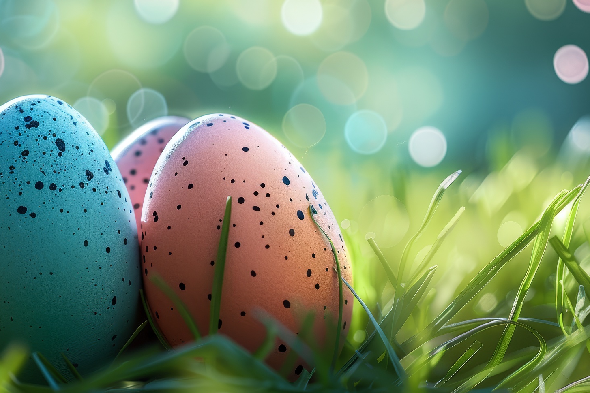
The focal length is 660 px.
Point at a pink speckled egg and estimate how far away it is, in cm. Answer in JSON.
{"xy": [255, 236], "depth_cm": 13.2}
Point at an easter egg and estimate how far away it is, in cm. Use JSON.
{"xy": [41, 240], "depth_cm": 12.6}
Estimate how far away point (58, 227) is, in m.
0.127
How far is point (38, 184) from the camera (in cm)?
12.9
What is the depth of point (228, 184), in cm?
13.5
